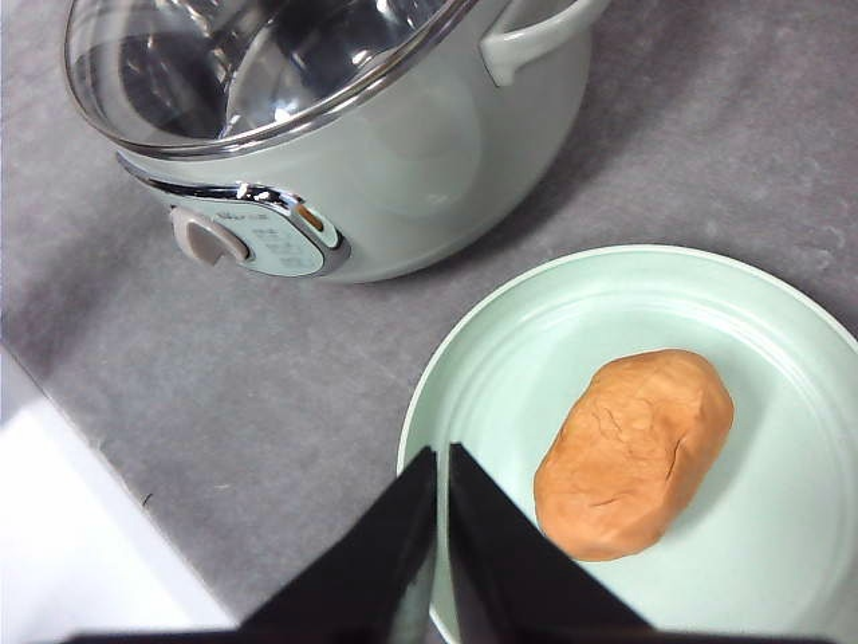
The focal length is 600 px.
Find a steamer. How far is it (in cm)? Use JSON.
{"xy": [404, 161], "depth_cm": 24.8}
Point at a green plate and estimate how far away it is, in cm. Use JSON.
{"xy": [536, 349], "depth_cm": 29.9}
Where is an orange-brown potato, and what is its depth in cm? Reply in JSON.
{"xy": [633, 452], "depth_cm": 21.7}
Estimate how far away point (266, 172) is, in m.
0.241
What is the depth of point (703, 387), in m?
0.223
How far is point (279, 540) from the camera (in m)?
0.315
